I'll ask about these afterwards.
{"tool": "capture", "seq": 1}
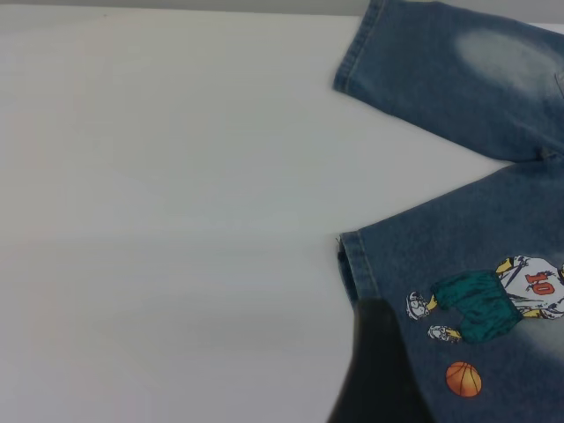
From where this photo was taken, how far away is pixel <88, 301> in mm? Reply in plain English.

Roughly 464 mm.

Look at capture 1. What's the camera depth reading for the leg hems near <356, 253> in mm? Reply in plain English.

The depth is 491 mm.

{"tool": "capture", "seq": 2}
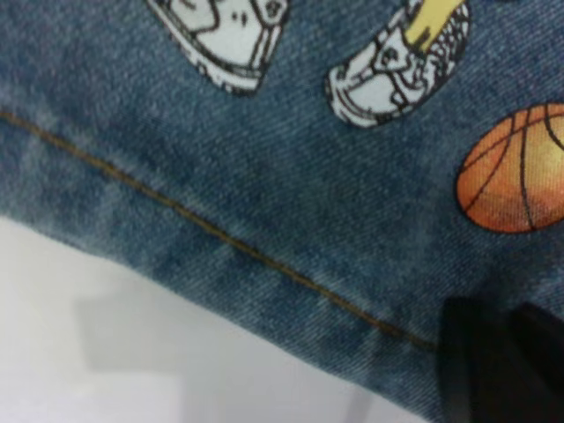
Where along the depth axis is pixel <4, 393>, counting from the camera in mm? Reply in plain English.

Pixel <4, 393> sits about 140 mm away.

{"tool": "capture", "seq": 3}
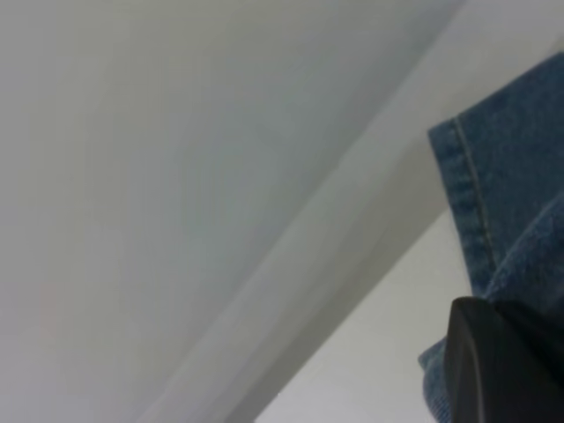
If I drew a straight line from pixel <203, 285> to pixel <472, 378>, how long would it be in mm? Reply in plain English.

Close to 285 mm.

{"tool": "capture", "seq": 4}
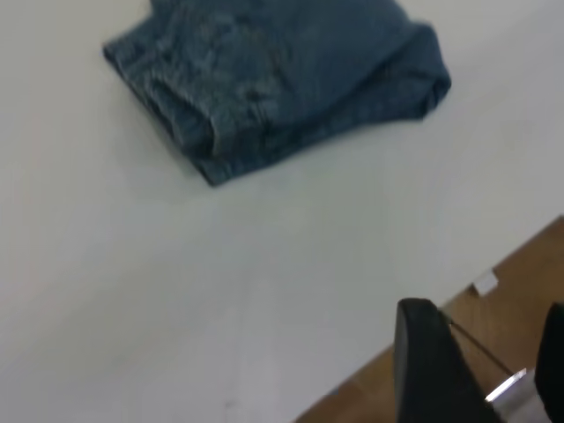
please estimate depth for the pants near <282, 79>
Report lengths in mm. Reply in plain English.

Roughly 508 mm.

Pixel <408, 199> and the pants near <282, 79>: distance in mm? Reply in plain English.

163 mm

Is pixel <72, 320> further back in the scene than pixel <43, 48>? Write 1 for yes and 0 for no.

0

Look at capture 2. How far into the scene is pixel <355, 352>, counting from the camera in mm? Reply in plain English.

I'd estimate 132 mm.

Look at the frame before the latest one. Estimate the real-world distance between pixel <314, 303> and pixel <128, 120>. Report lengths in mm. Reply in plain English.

154 mm or so.

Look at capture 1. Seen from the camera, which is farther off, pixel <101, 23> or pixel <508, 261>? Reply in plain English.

Looks like pixel <101, 23>.

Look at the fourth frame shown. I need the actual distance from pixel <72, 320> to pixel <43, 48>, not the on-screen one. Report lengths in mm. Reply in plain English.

That's roughly 271 mm.

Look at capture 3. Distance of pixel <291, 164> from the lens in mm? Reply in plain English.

Roughly 351 mm.

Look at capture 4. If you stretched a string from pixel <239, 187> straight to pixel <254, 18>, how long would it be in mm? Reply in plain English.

Best guess: 182 mm.

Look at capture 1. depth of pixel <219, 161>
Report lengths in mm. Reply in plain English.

Estimated at 557 mm.

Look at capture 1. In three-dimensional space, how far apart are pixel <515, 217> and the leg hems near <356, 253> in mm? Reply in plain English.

It comes to 160 mm.

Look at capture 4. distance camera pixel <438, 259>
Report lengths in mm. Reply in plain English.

The depth is 475 mm.

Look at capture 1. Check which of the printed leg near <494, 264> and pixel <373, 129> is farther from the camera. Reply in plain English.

My answer is pixel <373, 129>.

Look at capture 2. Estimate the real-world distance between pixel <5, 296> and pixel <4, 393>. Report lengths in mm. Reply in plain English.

It's about 29 mm.

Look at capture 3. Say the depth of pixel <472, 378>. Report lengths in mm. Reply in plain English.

It's about 107 mm away.

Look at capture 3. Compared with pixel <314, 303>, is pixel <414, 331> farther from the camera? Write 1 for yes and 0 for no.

0

